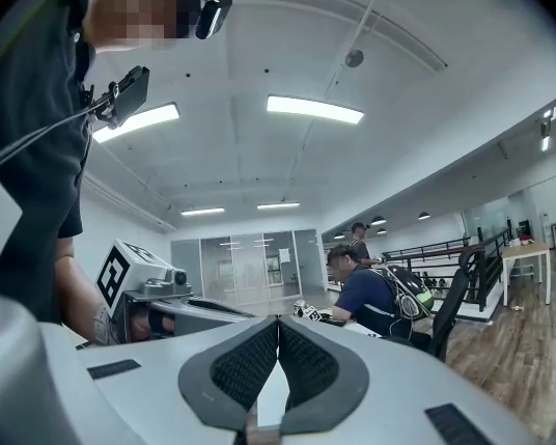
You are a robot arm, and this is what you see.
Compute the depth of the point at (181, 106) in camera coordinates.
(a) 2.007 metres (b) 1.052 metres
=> a
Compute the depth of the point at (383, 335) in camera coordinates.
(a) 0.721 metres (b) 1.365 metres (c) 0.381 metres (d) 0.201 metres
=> a
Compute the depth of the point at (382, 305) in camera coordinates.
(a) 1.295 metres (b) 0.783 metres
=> b
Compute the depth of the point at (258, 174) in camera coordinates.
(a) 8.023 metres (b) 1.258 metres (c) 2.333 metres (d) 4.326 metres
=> d
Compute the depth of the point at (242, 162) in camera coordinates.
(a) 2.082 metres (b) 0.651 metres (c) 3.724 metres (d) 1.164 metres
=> c
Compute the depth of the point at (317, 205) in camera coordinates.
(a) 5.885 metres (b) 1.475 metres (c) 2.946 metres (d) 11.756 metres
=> a
